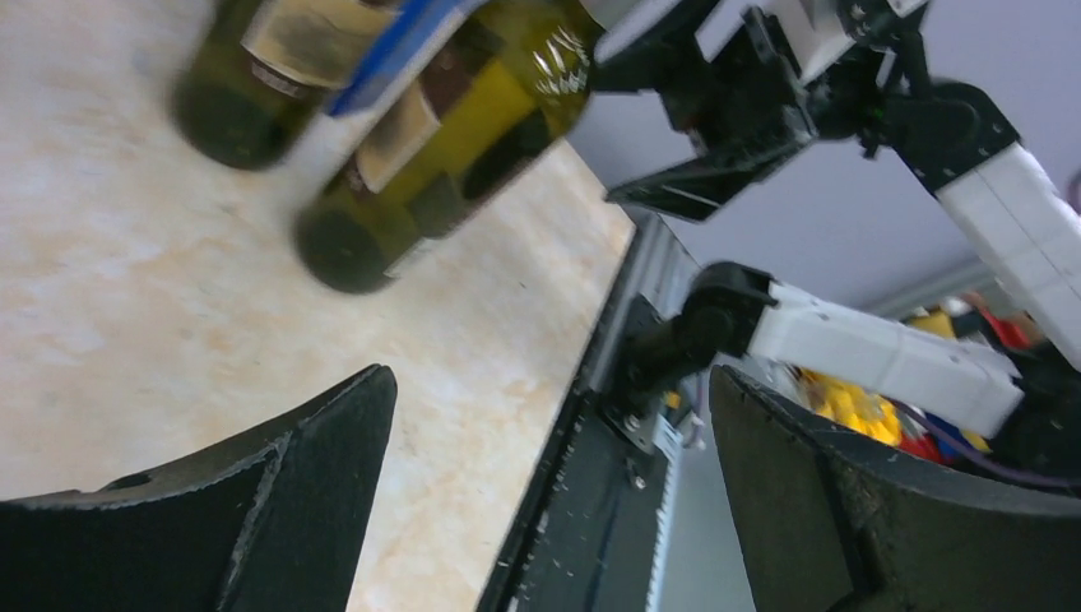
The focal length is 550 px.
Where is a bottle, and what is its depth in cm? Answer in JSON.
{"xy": [490, 105], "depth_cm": 25.0}
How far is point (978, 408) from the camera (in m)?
0.425
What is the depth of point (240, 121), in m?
0.307
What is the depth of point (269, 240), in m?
0.333
